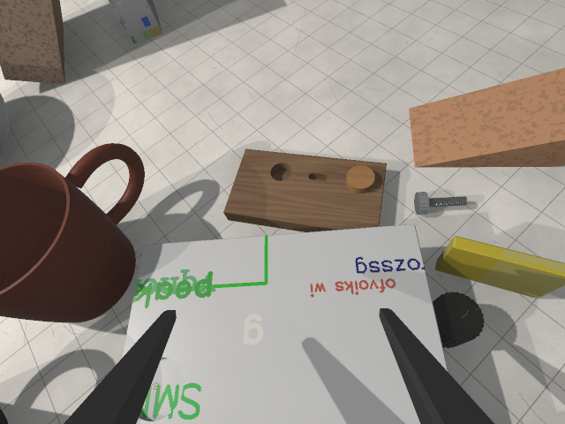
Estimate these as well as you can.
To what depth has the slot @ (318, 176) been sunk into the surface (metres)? Approximately 0.006m
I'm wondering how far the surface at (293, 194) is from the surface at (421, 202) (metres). Approximately 0.081m
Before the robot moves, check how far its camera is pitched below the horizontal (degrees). Approximately 61°
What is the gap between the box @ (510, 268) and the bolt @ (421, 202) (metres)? Approximately 0.029m
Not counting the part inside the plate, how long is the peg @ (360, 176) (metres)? Approximately 0.006m
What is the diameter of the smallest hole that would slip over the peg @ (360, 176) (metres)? Approximately 0.018m
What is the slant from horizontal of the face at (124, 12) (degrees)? Approximately 90°
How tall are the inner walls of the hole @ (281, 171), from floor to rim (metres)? Approximately 0.009m
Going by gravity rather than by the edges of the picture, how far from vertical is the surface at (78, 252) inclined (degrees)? Approximately 2°
